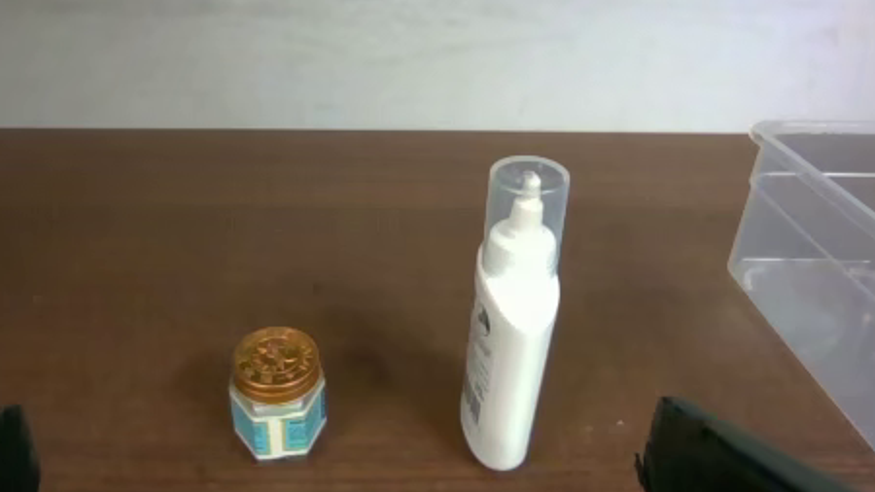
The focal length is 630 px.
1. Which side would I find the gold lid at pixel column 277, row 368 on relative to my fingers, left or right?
left
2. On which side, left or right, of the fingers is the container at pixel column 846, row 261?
right
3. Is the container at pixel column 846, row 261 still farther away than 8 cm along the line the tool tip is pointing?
yep
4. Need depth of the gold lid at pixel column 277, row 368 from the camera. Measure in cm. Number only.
27.5
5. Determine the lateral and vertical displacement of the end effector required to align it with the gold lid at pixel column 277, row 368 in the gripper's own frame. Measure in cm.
left 3.0 / down 11.0
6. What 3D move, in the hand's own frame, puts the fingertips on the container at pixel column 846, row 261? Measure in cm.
right 24.9 / down 8.7 / forward 19.8
